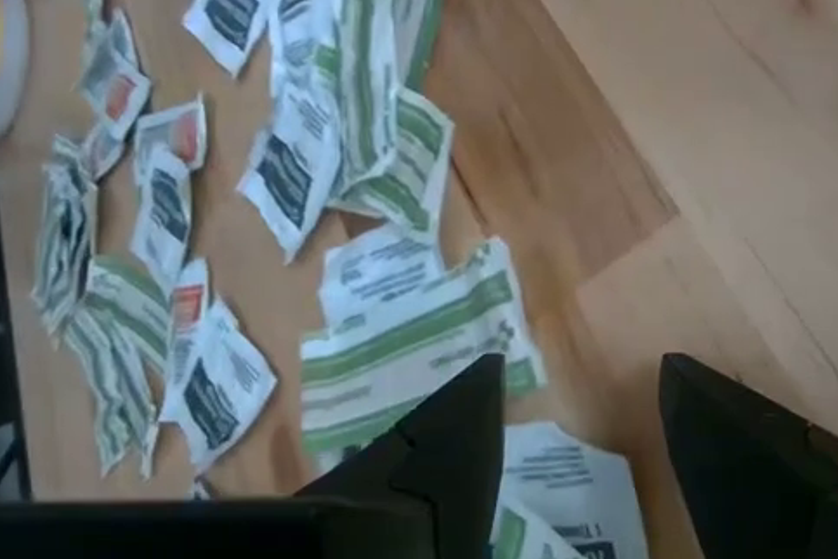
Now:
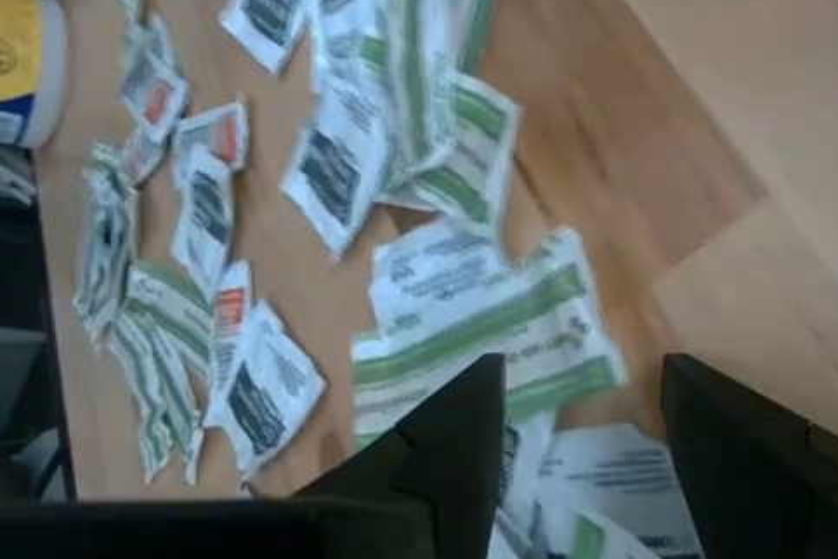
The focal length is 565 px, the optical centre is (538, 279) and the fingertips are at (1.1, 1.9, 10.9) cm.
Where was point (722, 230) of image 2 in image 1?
[638, 243]
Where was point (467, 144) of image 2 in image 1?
[411, 155]
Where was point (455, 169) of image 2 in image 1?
[400, 178]
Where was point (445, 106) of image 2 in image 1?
[389, 118]
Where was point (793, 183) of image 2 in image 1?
[701, 202]
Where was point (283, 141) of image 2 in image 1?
[241, 143]
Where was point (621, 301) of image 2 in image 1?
[547, 307]
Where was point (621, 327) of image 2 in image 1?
[545, 331]
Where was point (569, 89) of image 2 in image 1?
[506, 106]
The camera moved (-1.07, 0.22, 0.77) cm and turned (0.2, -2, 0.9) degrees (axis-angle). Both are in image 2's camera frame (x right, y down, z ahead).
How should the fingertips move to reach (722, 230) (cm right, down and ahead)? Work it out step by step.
In image 1: (638, 243)
Lens distortion: small
Corrected for the turn = (638, 243) rotated by (-0.2, 2, -0.9) degrees = (658, 243)
Disparity in x = 658 - 722 = -64 px
Pixels from centre = 658 - 538 = 120 px
Depth = (focal length * move right - pixels from centre * move ahead) / disparity = (565 * (-1.07) - 120 * 0.77) / (-64) = (-604.55 - 92.4) / (-64) = -696.95 / (-64) = 10.9 cm
Right of the camera = (x - centre x) * depth / focal length = (722 - 538) * 10.9 / 565 = 3.5 cm
Down from the camera = (y - centre y) * depth / focal length = (230 - 279) * 10.9 / 565 = -0.9 cm
Offset = (right, down, depth) - fingertips = (3.5, -0.9, 10.9) - (1.1, 1.9, 10.9) = (2.4, -2.8, 0.0) cm
Between the fingers? no
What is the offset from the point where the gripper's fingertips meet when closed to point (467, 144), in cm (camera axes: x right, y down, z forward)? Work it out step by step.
In image 1: (411, 155)
Lens distortion: small
Corrected for the turn = (411, 155) rotated by (-0.2, 2, -0.9) degrees = (430, 160)
Disparity in x = 430 - 467 = -37 px
Pixels from centre = 430 - 538 = -108 px
Depth = (focal length * move right - pixels from centre * move ahead) / disparity = (565 * (-1.07) - (-108) * 0.77) / (-37) = (-604.55 - (-83.16)) / (-37) = -521.39 / (-37) = 14.1 cm
Right of the camera = (x - centre x) * depth / focal length = (467 - 538) * 14.1 / 565 = -1.8 cm
Down from the camera = (y - centre y) * depth / focal length = (144 - 279) * 14.1 / 565 = -3.4 cm
Offset = (right, down, depth) - fingertips = (-1.8, -3.4, 14.1) - (1.1, 1.9, 10.9) = (-2.9, -5.3, 3.2) cm
Between the fingers? no
